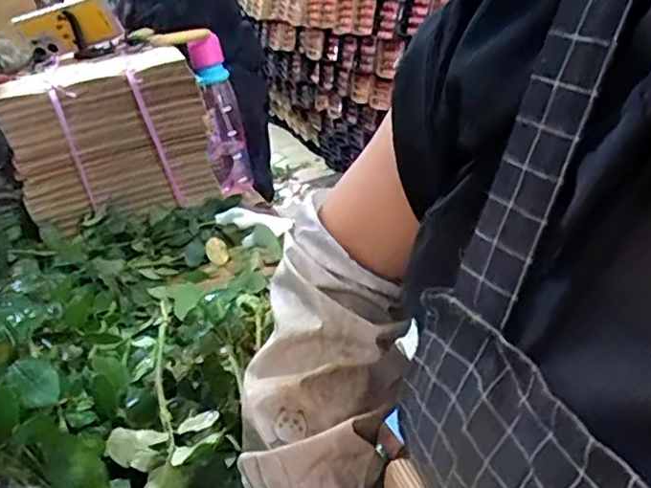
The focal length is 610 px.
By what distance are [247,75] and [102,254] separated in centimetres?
85.4

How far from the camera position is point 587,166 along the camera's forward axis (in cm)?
21.1

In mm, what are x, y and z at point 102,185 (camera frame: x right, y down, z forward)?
(-333, -88, 890)

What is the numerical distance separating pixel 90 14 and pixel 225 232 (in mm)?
408

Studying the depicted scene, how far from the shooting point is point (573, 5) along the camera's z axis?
220 mm

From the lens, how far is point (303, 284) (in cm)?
38.5

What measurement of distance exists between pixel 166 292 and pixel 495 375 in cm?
67.2

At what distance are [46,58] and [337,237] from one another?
799 mm

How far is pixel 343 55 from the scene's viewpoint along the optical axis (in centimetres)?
262.5

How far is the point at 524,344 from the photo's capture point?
0.23 m

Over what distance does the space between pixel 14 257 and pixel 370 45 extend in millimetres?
1832

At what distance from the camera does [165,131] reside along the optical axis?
89.7 cm

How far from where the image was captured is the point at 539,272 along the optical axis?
225 millimetres

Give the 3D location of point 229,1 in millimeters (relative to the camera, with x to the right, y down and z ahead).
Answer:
(-238, -599, 1487)

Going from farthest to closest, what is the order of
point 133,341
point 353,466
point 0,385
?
point 133,341
point 0,385
point 353,466

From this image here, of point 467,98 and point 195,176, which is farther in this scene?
point 195,176

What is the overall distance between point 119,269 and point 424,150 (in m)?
0.68

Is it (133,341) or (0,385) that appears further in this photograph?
(133,341)

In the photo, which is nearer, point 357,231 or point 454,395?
point 454,395

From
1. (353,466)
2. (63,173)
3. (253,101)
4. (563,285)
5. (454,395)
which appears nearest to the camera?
(563,285)

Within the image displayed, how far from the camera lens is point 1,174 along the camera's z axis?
85.6cm

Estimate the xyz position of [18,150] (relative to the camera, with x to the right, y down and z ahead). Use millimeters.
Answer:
(-438, -133, 840)

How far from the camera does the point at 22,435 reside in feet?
1.28
